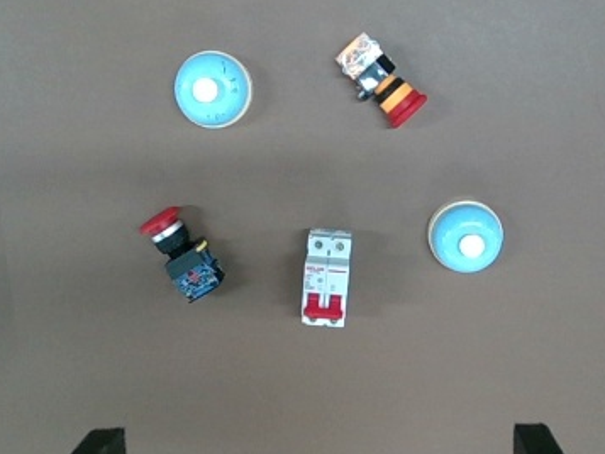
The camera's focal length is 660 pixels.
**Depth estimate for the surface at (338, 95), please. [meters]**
0.554 meters

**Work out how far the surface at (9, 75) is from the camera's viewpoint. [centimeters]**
57.4 centimeters

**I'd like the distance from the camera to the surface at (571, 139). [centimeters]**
54.4 centimeters

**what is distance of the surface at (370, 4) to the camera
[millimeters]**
535 millimeters

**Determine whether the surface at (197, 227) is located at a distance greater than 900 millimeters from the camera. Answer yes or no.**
No

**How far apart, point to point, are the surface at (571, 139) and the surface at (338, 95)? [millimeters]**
205 millimeters

